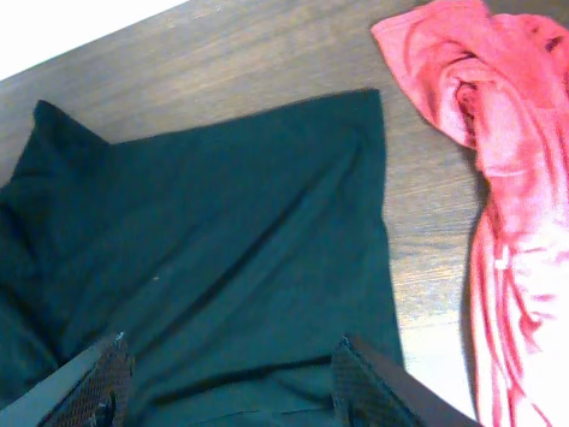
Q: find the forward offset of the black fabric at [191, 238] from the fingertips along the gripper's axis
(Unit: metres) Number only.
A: 0.362
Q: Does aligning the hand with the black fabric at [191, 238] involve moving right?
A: Nope.
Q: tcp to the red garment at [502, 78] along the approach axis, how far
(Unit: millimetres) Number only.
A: 325
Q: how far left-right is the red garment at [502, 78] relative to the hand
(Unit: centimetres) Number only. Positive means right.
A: 26.2
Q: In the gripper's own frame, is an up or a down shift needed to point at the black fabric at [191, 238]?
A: down
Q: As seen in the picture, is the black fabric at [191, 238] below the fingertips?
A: Nope.
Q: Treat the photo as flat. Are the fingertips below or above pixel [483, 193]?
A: Below.
